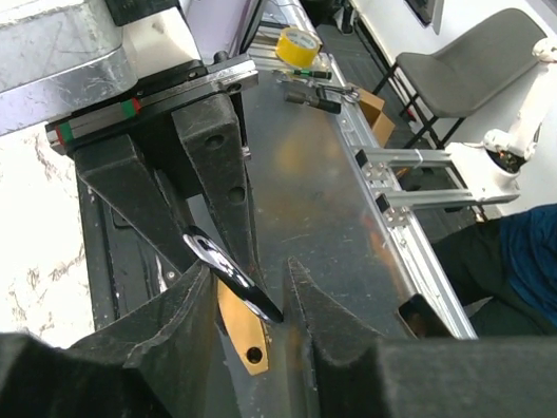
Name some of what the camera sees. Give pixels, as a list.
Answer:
- shackle (230, 269)

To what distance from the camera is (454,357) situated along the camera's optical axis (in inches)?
1.34

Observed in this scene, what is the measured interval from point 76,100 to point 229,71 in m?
0.07

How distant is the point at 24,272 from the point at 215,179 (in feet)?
1.47

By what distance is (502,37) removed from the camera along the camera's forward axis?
2.01 meters

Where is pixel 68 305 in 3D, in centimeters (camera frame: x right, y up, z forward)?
(-25.8, -11.8, 49.5)

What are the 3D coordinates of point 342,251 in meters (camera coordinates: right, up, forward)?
(0.111, -0.075, 0.723)

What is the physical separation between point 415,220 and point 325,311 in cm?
80.1

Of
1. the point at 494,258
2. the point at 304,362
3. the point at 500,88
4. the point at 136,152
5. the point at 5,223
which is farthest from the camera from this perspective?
the point at 500,88

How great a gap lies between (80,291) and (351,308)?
1.320 ft

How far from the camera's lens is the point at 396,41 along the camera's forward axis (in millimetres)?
2707

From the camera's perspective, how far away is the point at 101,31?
88 mm

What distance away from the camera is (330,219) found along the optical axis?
0.75 m

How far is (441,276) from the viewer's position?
0.80m

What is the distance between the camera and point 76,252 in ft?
1.75

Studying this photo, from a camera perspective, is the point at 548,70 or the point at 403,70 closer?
the point at 548,70

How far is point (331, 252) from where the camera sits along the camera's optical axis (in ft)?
2.34

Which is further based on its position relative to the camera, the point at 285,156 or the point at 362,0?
the point at 362,0
